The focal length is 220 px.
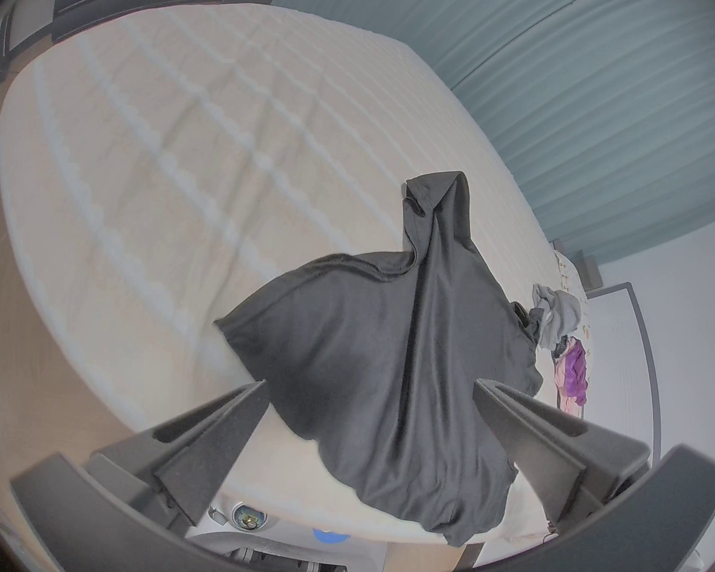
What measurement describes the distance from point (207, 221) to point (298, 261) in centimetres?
8.3

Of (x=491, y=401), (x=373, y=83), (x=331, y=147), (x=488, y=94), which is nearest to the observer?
(x=491, y=401)

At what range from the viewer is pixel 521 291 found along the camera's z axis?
500mm

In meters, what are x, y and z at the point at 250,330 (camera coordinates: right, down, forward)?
(-0.077, 0.033, 0.153)

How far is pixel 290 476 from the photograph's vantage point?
14.3 cm

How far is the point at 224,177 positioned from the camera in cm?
17.0

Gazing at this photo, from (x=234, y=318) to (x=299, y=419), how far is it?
90 millimetres

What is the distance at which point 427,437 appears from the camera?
0.214m

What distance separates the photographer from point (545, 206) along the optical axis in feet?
3.930

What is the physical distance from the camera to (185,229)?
14.7 centimetres

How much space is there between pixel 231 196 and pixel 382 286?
0.167m

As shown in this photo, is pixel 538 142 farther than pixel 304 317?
Yes

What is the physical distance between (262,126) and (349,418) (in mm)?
303

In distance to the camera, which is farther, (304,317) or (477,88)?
(477,88)

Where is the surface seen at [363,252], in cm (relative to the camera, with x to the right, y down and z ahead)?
(0.7, -3.6, 23.7)

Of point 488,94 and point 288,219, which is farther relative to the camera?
point 488,94

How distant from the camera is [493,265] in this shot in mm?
422

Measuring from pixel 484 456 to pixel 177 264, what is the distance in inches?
17.46

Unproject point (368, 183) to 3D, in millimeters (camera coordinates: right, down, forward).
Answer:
(13, -130, 270)

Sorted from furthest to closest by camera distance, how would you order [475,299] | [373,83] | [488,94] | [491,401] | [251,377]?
1. [488,94]
2. [373,83]
3. [475,299]
4. [251,377]
5. [491,401]

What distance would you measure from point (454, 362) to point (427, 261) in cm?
13.6

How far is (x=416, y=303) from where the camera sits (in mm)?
253

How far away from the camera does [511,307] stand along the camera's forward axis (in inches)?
15.94
